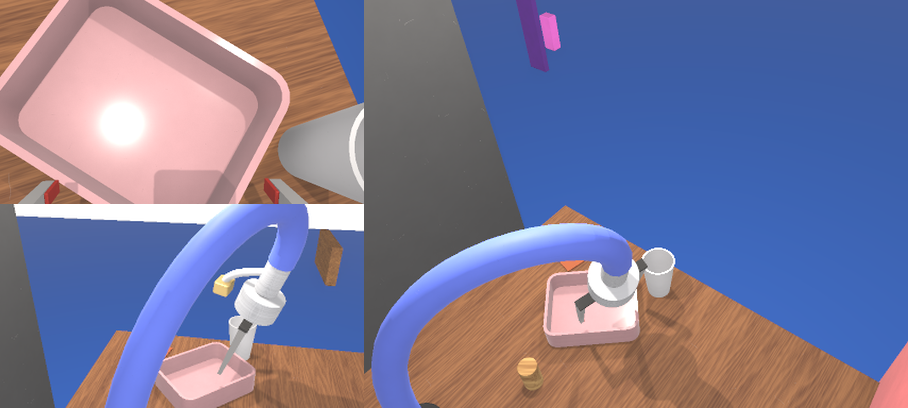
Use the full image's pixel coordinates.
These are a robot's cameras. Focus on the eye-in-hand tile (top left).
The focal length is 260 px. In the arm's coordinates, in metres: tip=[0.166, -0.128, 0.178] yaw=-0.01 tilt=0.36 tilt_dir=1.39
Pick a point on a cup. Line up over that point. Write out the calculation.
Cup: at (334, 156)
Spot straight below the gripper: (155, 171)
Gap right in the picture ≈ 0.099 m
Gap up in the picture ≈ 0.014 m
Picture right, in the arm's axes = (cos(yaw), sin(yaw)) = (cos(-0.01), sin(-0.01)) = (1.000, -0.010)
Picture up, in the arm's axes = (-sin(yaw), cos(yaw)) = (0.010, 1.000)
Move = gap right × picture right + gap up × picture up = 0.099 × (1.000, -0.010) + 0.014 × (0.010, 1.000) = (0.099, 0.013) m
New position = tip + move = (0.166, -0.128) + (0.099, 0.013) = (0.265, -0.115) m
Distance to move = √(0.099² + 0.013²) = 0.100 m
Lined up to begin with (within 0.02 m)? 0.100 ≥ 0.02, so no
